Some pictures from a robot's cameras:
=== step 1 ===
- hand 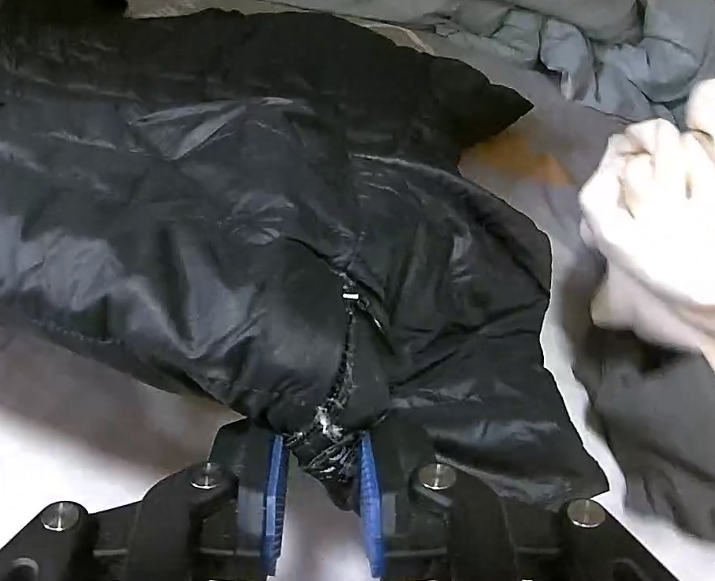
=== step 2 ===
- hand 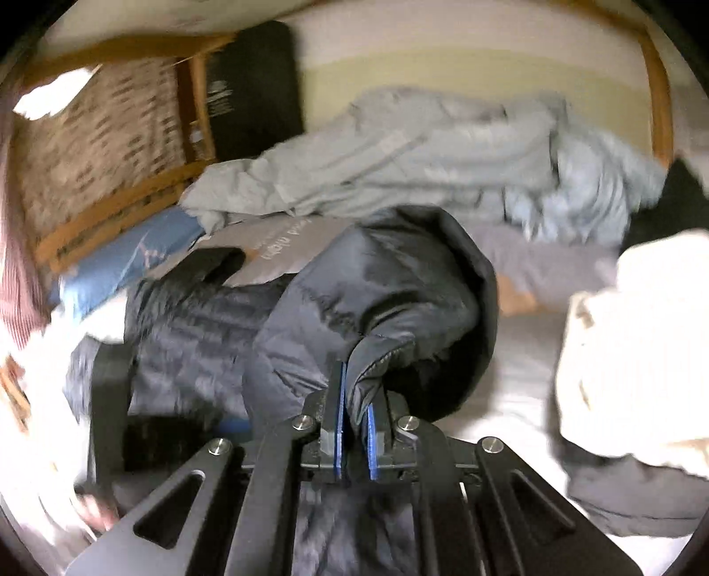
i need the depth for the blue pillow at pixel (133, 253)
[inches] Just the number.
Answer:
23.3
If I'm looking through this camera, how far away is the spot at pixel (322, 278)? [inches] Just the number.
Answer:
5.2
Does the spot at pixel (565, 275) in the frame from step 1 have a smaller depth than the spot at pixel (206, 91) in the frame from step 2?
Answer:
Yes.
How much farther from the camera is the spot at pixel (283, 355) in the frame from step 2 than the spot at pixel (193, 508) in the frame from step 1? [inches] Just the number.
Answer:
2.3
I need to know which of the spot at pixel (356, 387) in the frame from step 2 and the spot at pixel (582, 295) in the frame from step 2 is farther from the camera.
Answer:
spot at pixel (582, 295) in the frame from step 2
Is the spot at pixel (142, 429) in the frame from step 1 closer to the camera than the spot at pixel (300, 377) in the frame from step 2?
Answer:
No.
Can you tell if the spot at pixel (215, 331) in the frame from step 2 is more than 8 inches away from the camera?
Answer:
Yes.
